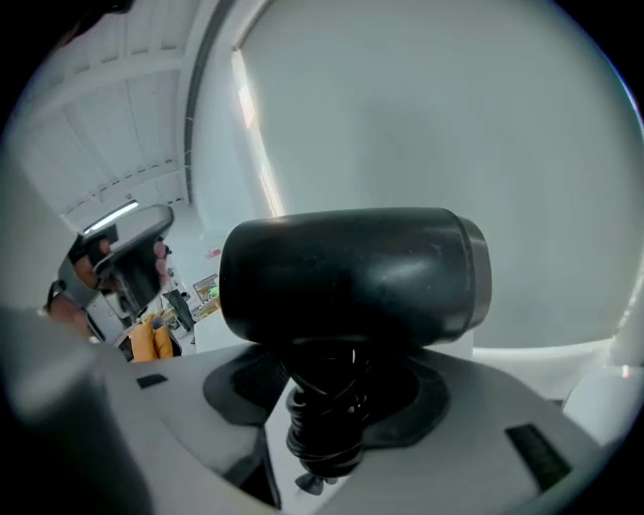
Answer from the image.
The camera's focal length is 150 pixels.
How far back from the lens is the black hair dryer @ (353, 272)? 6.2 centimetres
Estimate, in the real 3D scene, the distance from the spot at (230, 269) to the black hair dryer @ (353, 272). 6.1 centimetres
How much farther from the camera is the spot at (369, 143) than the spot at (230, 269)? 34.7 centimetres
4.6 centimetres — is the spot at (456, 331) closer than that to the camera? no
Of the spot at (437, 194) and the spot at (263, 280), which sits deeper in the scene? the spot at (437, 194)
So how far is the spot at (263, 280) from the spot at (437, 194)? 50.0 centimetres
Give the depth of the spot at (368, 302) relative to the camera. 6.2 centimetres
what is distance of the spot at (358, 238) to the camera 6.4 centimetres
